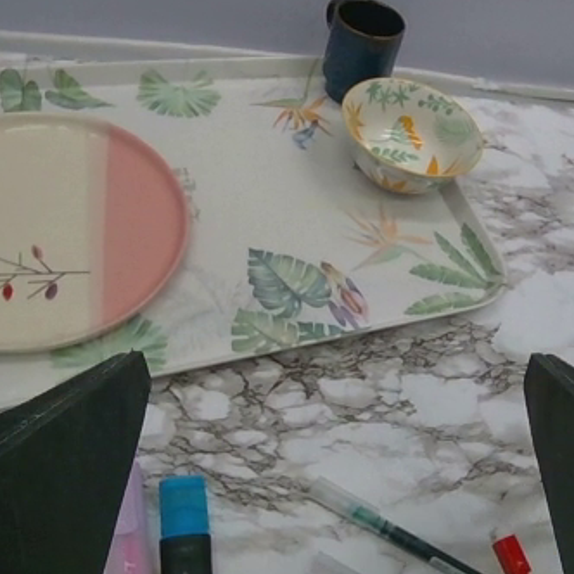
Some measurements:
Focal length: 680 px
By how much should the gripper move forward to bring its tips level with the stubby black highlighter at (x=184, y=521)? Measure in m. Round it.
Estimated 0.06 m.
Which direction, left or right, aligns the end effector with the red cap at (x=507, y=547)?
Right for the red cap at (x=507, y=547).
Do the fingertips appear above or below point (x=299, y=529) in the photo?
In the photo, the fingertips are above point (x=299, y=529).
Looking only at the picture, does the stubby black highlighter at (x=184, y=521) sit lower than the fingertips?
Yes.
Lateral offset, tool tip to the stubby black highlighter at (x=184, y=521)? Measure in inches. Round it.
Best guess: 4 in to the left.
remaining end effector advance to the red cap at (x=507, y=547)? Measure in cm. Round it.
6 cm or so.
